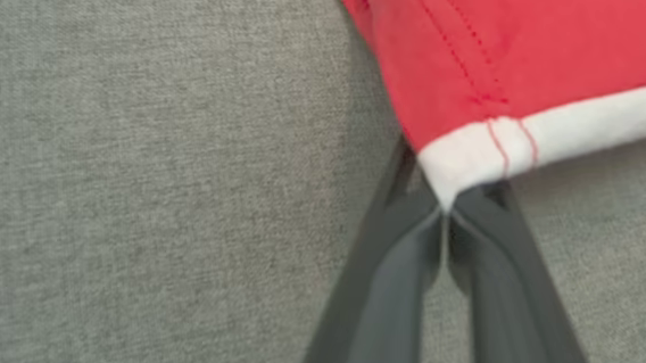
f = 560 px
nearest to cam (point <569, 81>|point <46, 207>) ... point <569, 81>
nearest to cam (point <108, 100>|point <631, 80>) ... point <631, 80>
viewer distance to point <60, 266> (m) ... 0.131
